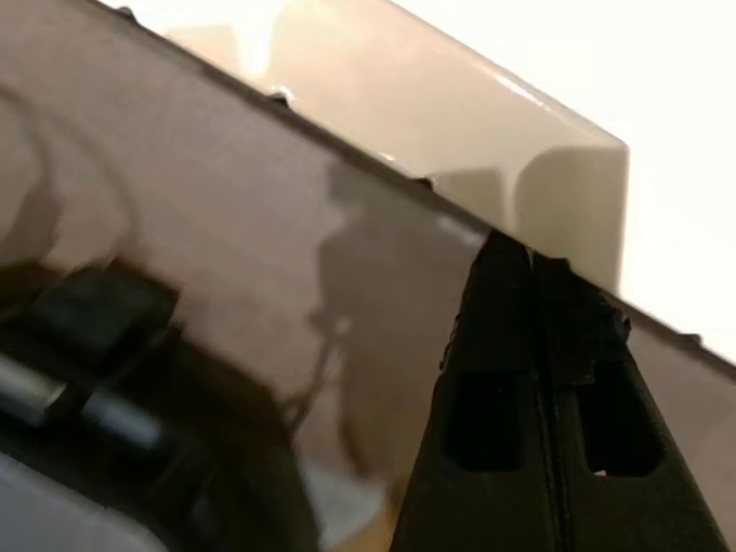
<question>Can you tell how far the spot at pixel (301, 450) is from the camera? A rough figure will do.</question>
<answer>About 551 mm</answer>
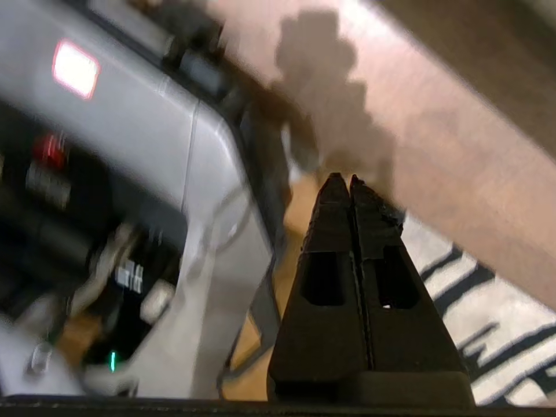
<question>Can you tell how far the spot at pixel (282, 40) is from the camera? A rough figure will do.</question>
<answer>About 481 mm</answer>
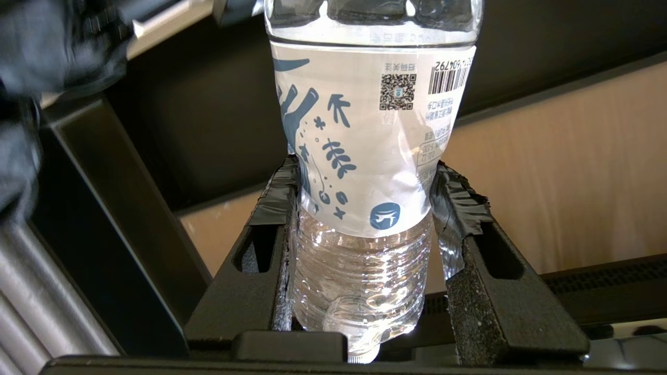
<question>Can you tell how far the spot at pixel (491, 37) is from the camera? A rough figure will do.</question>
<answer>About 394 mm</answer>
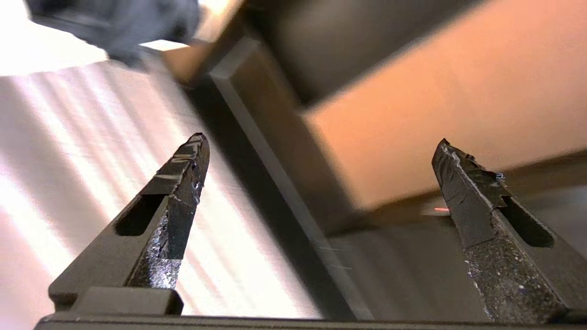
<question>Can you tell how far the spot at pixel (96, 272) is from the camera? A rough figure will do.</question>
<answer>About 67 mm</answer>
